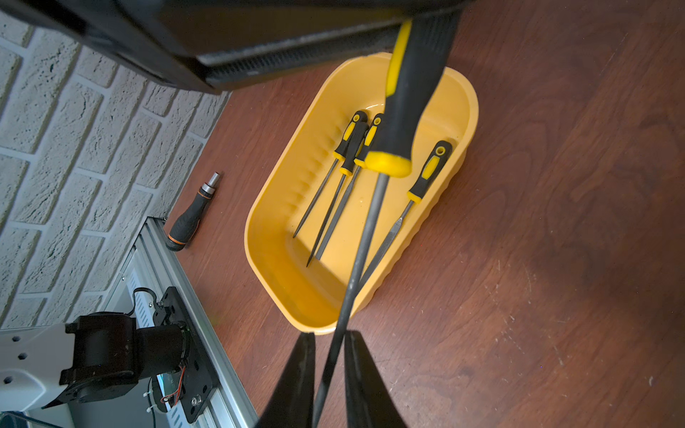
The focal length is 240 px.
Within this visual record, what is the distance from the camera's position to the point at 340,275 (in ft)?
0.89

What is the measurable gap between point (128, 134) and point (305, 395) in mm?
573

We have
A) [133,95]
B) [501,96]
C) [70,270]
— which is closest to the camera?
[501,96]

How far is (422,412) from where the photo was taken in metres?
0.21

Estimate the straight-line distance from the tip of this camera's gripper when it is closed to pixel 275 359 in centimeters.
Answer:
24.5

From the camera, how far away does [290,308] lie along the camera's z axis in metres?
0.22

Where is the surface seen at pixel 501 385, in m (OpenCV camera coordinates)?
(0.130, 0.125, 0.184)

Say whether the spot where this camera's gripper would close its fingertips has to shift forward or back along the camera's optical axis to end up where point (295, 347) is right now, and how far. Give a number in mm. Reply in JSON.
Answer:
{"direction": "back", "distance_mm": 23}

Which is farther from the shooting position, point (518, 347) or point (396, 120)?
point (518, 347)

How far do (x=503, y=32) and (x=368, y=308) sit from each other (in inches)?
11.48

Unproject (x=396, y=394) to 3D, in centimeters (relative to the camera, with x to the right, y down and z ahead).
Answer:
(5.9, 15.6, 21.9)

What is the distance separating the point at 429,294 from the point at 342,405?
0.18 metres

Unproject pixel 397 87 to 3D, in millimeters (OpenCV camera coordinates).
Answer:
(19, -33, 68)

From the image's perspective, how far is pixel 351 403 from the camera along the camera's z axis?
60mm

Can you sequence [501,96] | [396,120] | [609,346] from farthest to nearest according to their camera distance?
[501,96]
[609,346]
[396,120]

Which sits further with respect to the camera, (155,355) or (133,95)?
(133,95)

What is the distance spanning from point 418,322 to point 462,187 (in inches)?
4.93

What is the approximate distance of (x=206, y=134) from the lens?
0.54m

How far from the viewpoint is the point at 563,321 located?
0.17 meters

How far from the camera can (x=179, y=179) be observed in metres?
0.55

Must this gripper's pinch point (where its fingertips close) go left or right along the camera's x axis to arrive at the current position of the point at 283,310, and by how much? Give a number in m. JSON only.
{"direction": "left", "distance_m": 0.045}

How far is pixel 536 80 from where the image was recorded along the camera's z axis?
215 mm

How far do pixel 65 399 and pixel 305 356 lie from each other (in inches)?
14.70

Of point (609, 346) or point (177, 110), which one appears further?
point (177, 110)

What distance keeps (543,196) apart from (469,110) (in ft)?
0.30

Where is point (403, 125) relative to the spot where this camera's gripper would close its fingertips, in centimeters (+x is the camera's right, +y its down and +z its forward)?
(1.9, -7.3, -2.9)

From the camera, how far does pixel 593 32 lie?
201mm
